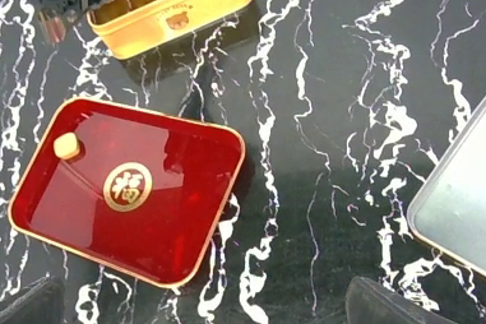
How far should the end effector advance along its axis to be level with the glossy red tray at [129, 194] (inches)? 11.1 in or so.
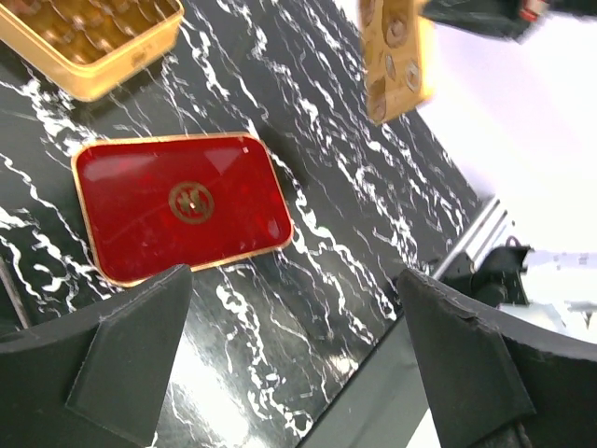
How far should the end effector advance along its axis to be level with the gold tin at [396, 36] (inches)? 11.5 in or so.
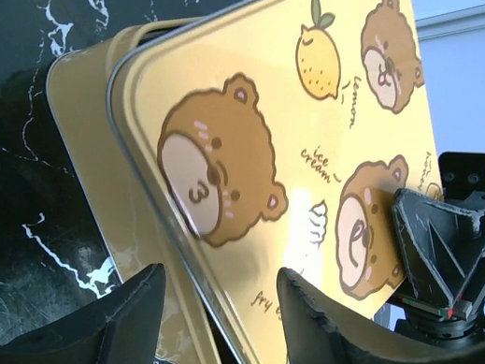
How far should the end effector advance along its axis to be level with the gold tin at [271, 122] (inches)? 1.7 in or so.
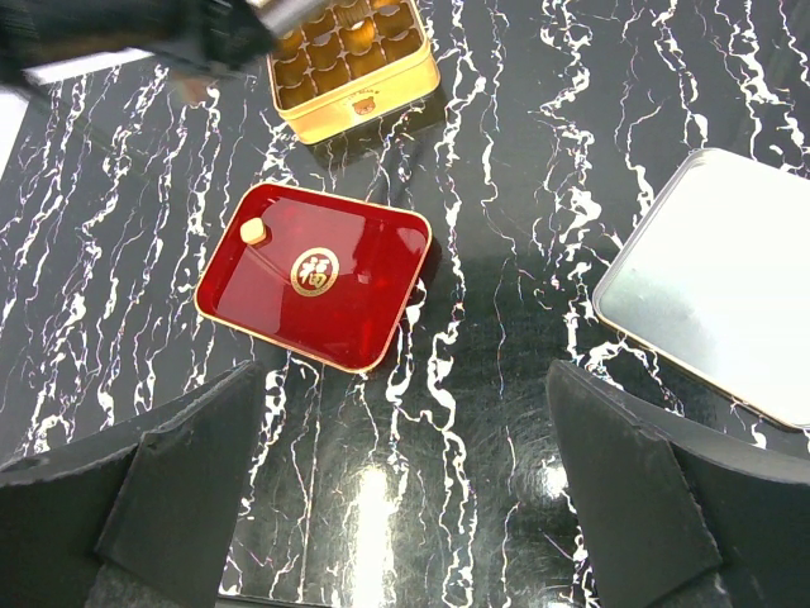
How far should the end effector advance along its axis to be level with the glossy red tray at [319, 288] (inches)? 10.5 in or so.
